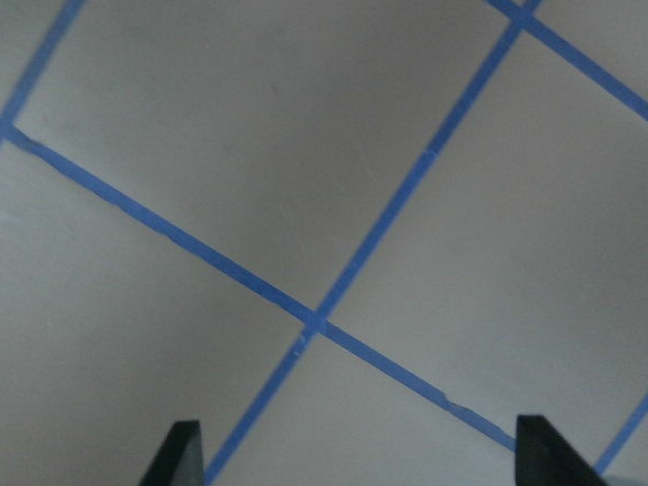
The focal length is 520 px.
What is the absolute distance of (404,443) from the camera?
0.367 metres

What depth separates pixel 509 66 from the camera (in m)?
0.336

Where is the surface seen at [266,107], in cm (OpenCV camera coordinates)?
(-3.7, -8.7, 33.0)

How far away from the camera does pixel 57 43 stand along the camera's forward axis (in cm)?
31.7

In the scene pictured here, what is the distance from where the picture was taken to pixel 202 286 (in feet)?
1.126

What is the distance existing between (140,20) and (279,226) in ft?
0.506

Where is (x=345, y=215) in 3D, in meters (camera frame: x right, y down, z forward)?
(0.014, -0.018, 0.342)

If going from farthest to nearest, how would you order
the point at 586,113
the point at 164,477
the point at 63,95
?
the point at 586,113
the point at 63,95
the point at 164,477

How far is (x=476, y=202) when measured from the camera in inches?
13.65

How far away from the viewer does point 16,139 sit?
1.060 feet

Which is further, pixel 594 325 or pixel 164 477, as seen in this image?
pixel 594 325

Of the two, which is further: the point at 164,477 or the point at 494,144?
the point at 494,144

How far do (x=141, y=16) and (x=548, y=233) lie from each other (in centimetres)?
30.0

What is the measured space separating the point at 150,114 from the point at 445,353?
253 millimetres

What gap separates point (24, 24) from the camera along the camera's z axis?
1.030 ft

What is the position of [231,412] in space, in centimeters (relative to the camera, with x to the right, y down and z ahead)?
(-6.4, 11.7, 35.6)

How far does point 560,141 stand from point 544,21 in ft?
0.254

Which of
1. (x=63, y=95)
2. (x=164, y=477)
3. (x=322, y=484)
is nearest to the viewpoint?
(x=164, y=477)

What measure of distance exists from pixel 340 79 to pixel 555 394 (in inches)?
10.46

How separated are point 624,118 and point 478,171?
0.104m

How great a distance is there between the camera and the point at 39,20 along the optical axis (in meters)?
0.314

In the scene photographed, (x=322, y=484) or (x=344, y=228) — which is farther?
(x=322, y=484)

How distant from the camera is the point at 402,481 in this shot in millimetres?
371
